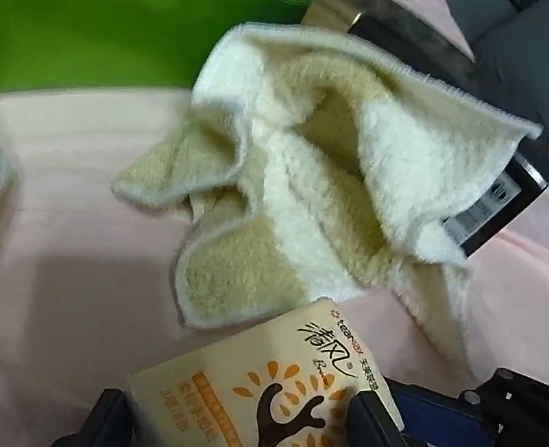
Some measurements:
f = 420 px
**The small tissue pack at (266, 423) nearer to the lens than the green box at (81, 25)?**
yes

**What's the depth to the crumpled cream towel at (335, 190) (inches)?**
7.9 in

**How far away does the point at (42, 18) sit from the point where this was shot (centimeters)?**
15.5 cm

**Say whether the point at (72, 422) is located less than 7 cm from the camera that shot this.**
no

